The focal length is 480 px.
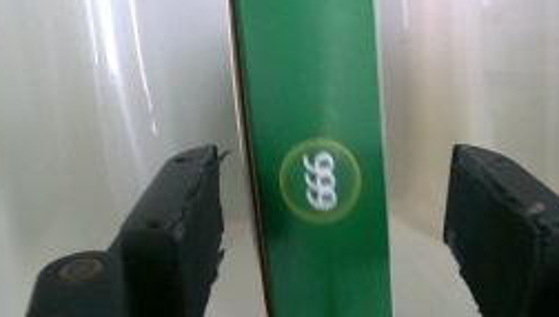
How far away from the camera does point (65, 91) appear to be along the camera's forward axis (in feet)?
0.73

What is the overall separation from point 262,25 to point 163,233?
0.04 metres

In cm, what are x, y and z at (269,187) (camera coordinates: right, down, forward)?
(-0.2, 0.6, 9.7)

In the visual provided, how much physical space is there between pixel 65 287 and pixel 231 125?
17.2cm

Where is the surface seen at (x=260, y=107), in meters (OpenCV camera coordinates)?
(-0.004, -0.010, 0.094)

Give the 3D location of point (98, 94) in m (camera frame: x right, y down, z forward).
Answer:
(-0.083, -0.030, 0.226)

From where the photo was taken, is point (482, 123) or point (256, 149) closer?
point (256, 149)

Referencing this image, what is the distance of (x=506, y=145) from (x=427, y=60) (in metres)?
0.06

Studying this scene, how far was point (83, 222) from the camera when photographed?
0.766 feet

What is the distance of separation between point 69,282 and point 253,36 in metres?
0.05

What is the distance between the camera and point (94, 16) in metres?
0.22

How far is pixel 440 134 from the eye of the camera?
0.23 metres

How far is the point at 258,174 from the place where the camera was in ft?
0.32

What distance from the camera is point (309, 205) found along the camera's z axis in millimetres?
97

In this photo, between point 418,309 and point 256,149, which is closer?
point 256,149

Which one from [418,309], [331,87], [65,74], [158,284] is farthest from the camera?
[65,74]

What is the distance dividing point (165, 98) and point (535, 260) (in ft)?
0.62

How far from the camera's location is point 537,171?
0.757 ft

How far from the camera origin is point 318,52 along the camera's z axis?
0.303 ft

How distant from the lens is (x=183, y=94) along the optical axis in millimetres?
229

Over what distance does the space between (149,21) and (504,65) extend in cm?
16.8

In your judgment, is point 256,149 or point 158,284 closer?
point 158,284

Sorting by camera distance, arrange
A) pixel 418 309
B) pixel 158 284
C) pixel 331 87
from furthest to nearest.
pixel 418 309 > pixel 331 87 > pixel 158 284
